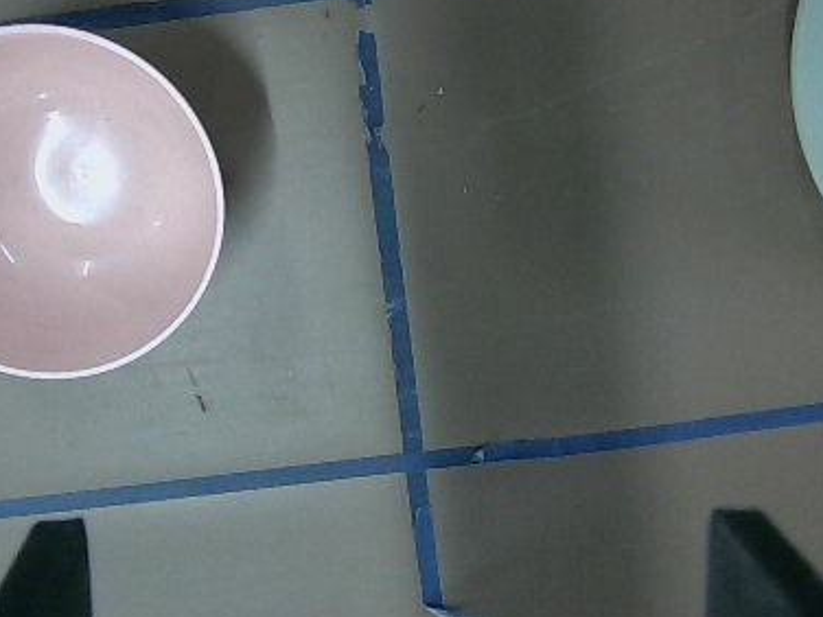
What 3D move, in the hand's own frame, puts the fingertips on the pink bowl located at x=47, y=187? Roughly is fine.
Left 5 inches, up 1 inch, forward 13 inches.

